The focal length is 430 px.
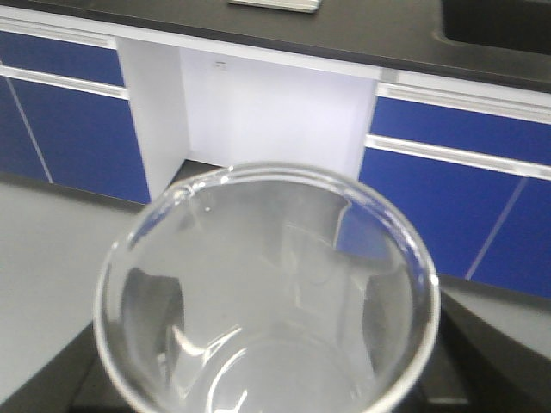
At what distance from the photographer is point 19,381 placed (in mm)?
1120

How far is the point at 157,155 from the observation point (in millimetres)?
1424

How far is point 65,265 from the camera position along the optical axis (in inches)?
54.82

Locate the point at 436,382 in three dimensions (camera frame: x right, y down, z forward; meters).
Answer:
(0.031, 0.037, 0.083)

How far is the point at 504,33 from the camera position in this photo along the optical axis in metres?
1.193

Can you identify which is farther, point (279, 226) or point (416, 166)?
point (416, 166)

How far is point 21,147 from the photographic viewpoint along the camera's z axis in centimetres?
143.4

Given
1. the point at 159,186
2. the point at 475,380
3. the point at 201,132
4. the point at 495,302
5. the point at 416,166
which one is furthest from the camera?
the point at 201,132

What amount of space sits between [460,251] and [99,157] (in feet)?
3.749

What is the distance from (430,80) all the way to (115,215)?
1163mm

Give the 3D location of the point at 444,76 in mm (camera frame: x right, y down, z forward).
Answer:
(353, -246, 901)

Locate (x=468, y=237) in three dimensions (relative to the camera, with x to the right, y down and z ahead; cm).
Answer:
(53.0, 12.2, 118.5)

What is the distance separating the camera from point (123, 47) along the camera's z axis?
1100 millimetres

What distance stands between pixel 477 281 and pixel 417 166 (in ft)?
1.556

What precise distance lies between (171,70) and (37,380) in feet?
4.643

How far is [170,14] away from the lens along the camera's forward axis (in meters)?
1.015

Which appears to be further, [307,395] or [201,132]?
[201,132]

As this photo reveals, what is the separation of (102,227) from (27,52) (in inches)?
24.44

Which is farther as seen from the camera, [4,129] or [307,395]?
[4,129]

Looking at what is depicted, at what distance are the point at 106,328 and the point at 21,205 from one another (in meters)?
1.739

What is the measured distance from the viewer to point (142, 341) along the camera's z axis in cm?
9.4

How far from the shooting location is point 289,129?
151.2 cm

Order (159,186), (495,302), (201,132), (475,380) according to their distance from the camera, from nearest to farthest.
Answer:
(475,380), (495,302), (159,186), (201,132)
